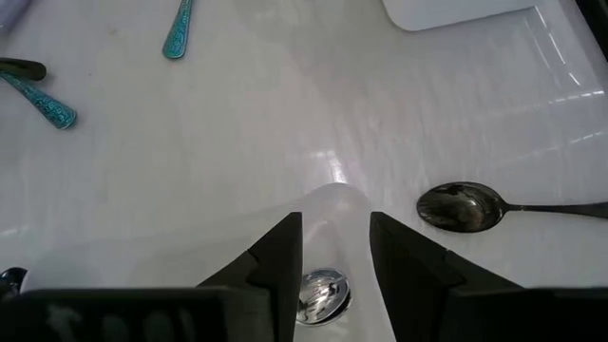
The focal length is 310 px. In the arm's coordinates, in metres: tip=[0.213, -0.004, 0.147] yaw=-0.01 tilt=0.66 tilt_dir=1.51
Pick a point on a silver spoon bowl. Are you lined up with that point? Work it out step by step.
Silver spoon bowl: at (323, 289)
Going straight down, the gripper lands at: (313, 250)
Offset right in the image ≈ 0.005 m
Offset up in the image ≈ -0.028 m
Image right, in the arm's axes = (cos(yaw), sin(yaw)) = (cos(-0.01), sin(-0.01)) = (1.000, -0.010)
Image up, in the arm's axes = (-sin(yaw), cos(yaw)) = (0.010, 1.000)
Move = offset right * image right + offset up * image up = 0.005 * (1.000, -0.010) + (-0.028) * (0.010, 1.000) = (0.005, -0.028) m
Goal = tip + move = (0.213, -0.004) + (0.005, -0.028) = (0.218, -0.032) m
Distance to move = sqrt(0.005^2 + (-0.028)^2) = 0.028 m
Lined up (within 0.02 m)? 0.028 >= 0.02, so no
